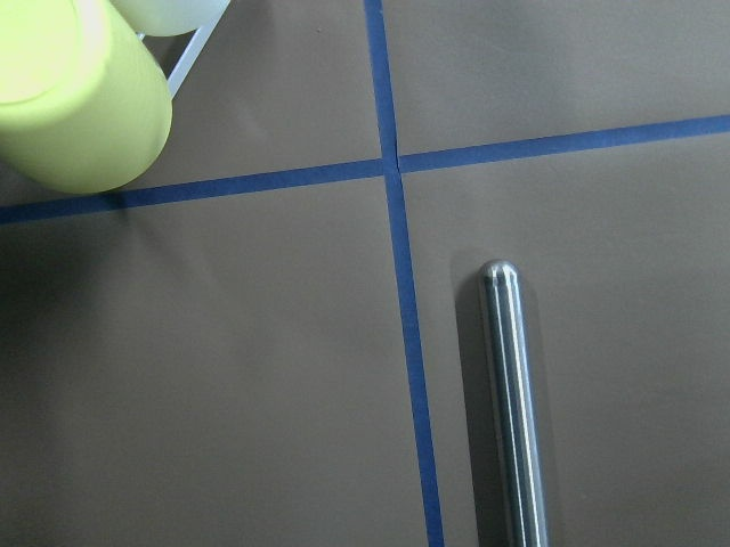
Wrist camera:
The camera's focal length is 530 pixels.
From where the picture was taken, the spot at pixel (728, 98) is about 0.295 m away.
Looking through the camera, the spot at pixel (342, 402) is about 0.314 m away.
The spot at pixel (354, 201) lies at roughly 0.303 m from the camera.
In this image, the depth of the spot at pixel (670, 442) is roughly 0.315 m.
